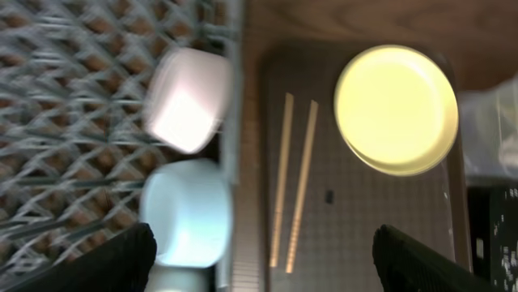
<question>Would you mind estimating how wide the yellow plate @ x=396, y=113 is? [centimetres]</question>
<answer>18.0 centimetres or so.</answer>
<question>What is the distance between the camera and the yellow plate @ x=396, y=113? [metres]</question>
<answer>It's about 0.387 metres away.</answer>
